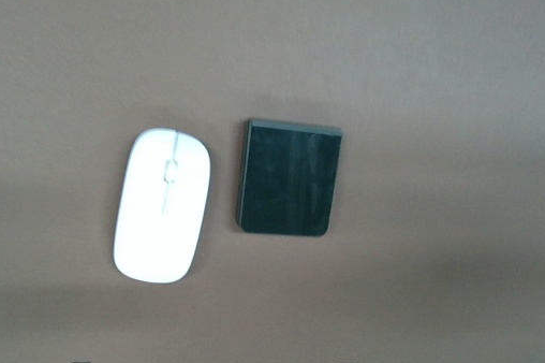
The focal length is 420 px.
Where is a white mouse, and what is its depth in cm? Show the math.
Position in the image: (167, 169)
Opposite edges: (148, 282), (175, 132)
Span in pixels = sqrt((175 - 148)^2 + (282 - 132)^2) = 152 px
Actual span ≈ 10.8 cm
Depth = focal length * actual span / span in pixels = 420 * 10.8 / 152 = 29.8 cm
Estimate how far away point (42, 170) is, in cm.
29.1
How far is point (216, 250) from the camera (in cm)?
32.8
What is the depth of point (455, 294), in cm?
38.1
